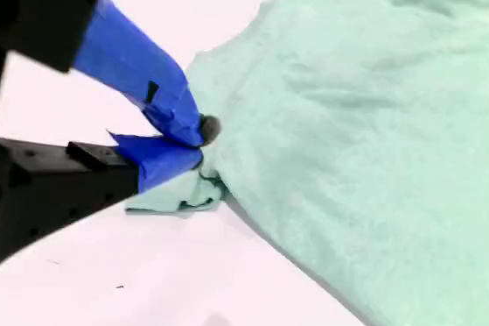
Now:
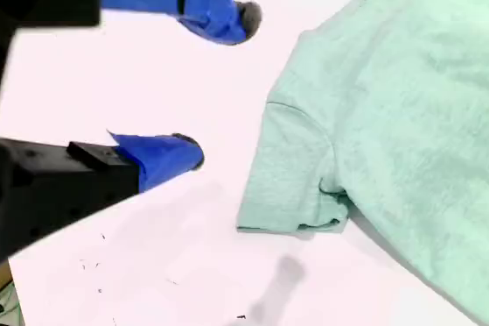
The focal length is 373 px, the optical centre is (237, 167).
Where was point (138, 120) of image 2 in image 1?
[47, 136]
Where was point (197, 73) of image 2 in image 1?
[111, 99]
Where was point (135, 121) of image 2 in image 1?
[43, 136]
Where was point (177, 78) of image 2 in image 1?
[92, 102]
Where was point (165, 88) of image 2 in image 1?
[79, 110]
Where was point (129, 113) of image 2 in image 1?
[39, 129]
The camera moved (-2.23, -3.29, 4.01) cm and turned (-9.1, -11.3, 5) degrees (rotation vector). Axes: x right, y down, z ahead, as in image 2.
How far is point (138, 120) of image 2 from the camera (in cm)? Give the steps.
In image 1: (47, 136)
Lens distortion: small
Without the rotation = (47, 136) rotated by (9.1, 11.3, -5) degrees = (125, 93)
Shift in y = 93 - 120 = -27 px
Pixels from centre = 93 - 167 = -74 px
Depth = (focal length * move down - pixels from centre * move ahead) / shift = (373 * (-3.29) - (-74) * 4.01) / (-27) = (-1227.17 - (-296.74)) / (-27) = -930.43 / (-27) = 34.5 cm
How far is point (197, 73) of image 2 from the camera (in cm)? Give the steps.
In image 1: (111, 99)
Lens distortion: too large to triangulate
Depth: about 32.9 cm
